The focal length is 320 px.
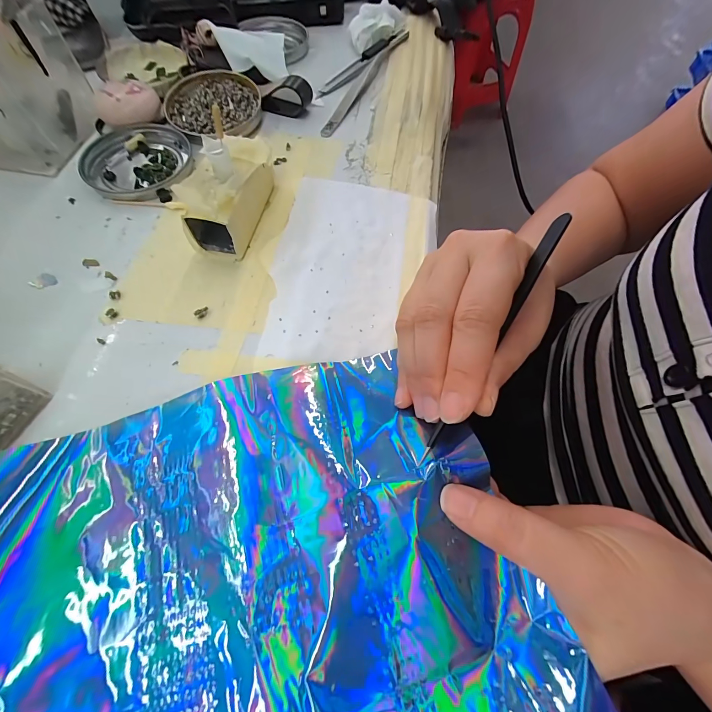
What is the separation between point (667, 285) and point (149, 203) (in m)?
0.339

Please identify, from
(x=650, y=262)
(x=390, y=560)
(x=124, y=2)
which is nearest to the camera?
(x=390, y=560)

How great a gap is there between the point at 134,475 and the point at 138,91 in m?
0.301

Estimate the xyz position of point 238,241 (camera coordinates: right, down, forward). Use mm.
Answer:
(-77, -75, 211)

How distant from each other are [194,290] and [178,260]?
0.029 m

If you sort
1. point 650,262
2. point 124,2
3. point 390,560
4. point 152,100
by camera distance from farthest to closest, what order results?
1. point 124,2
2. point 152,100
3. point 650,262
4. point 390,560

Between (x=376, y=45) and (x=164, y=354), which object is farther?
(x=376, y=45)

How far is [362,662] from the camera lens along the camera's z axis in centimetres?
11.9

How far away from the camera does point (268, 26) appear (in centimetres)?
35.5

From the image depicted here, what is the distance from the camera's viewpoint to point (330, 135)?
28.0 centimetres

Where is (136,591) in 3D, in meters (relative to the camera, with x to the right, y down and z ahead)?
(-0.093, 0.100, 0.138)

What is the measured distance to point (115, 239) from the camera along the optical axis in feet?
0.742

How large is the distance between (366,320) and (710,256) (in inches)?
7.14

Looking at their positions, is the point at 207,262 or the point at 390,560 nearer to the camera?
the point at 390,560

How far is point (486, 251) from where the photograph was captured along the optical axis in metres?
0.148

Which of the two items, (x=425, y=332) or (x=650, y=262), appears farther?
(x=650, y=262)

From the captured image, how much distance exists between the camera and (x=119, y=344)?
19.1cm

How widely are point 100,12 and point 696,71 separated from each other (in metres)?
2.443

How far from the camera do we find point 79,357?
7.35 inches

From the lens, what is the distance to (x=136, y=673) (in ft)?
0.412

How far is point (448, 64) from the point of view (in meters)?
0.342

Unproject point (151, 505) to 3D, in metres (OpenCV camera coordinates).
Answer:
(-0.095, 0.069, 0.150)

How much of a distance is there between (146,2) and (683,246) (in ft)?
1.691
